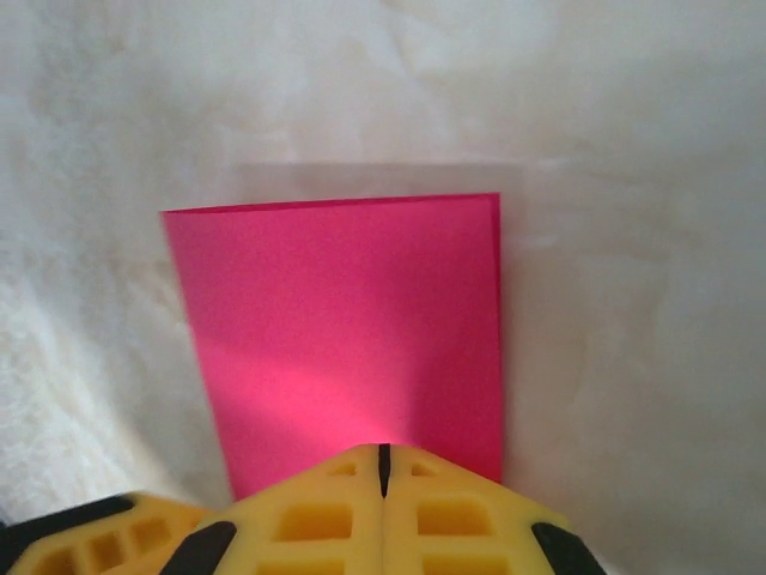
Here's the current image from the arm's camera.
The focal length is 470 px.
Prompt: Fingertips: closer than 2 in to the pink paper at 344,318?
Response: yes

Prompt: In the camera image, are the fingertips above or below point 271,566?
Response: above

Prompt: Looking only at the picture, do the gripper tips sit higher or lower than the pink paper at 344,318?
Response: lower

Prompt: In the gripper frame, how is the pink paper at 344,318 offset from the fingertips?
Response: 0.3 in left, 1.0 in up, 0.7 in forward

